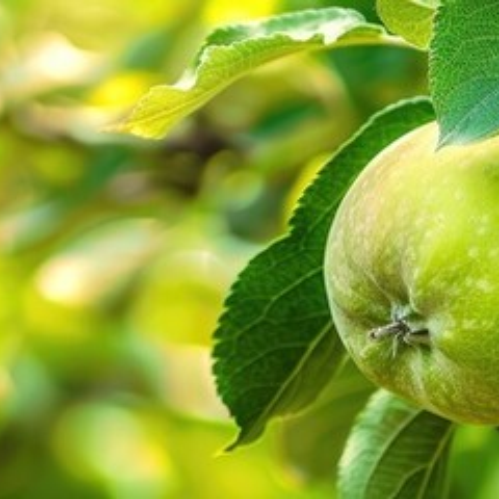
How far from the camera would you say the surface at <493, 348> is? Looks like 65.1 cm.
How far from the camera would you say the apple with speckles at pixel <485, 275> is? Looks like 64.7 cm.
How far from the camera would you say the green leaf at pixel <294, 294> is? Looks like 71.9 cm.
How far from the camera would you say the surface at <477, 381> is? Looks like 65.6 cm.
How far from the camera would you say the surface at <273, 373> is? Looks like 72.1 cm.
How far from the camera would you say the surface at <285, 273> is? Looks like 71.7 cm.
